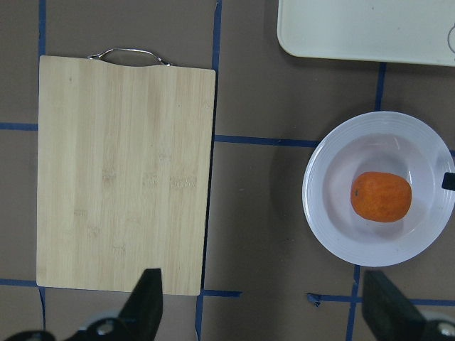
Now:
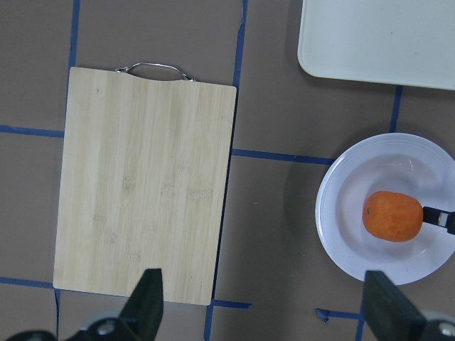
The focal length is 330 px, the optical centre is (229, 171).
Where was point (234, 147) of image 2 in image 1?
[217, 133]
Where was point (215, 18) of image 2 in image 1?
out of view
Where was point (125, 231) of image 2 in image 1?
[108, 224]
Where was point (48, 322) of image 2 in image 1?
[35, 320]
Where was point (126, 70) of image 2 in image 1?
[99, 57]
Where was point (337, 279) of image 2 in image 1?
[327, 263]
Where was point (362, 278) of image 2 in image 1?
[352, 262]
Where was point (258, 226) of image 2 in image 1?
[245, 213]
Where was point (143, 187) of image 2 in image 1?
[124, 178]
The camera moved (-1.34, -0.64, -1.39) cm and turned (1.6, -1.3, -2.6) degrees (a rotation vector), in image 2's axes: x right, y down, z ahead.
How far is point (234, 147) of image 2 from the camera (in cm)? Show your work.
Same point in image 1: (217, 133)
Lens distortion: small
Corrected for the turn = (217, 133) rotated by (-1.6, 1.3, 2.6) degrees = (226, 142)
Disparity in x = 226 − 234 = -8 px, too small to triangulate
Estimated depth ≈ 49.5 cm
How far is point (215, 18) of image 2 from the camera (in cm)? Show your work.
Same point in image 1: out of view, so can't triangulate
Estimated depth ≈ 47.6 cm
